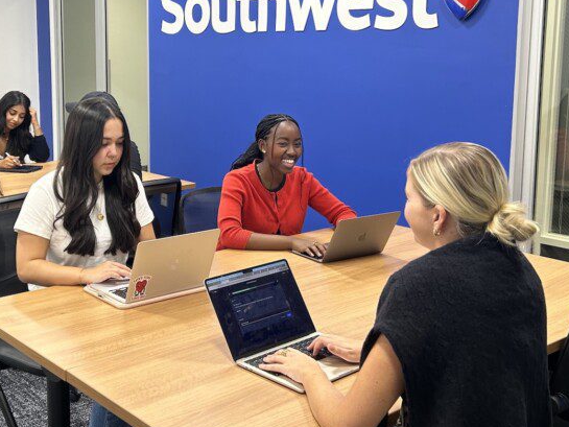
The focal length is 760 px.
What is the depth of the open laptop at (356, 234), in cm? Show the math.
Endpoints: (302, 256), (400, 213)
Physical size ≈ 38.6 cm
Size in pixels = sqrt((400 - 302)^2 + (256 - 213)^2) = 107 px
Distance from the camera = focal length * physical size / size in pixels = 760 * 38.6 / 107 = 274.2 cm
